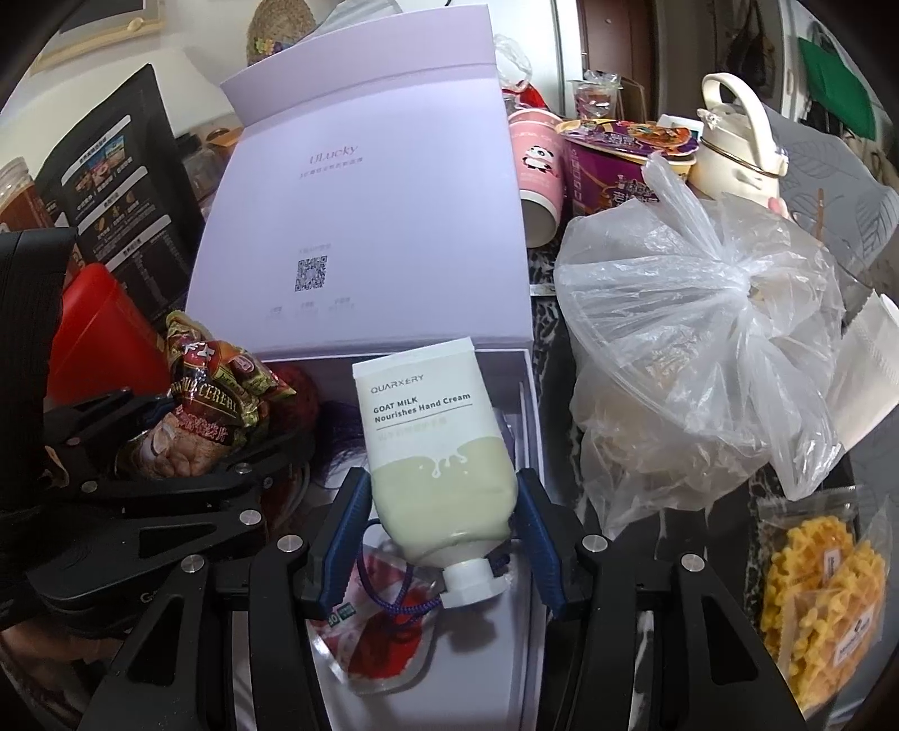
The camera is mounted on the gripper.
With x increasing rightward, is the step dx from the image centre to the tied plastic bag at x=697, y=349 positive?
yes
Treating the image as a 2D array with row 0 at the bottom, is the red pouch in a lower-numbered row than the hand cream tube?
yes
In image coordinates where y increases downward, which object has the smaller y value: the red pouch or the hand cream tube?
the hand cream tube
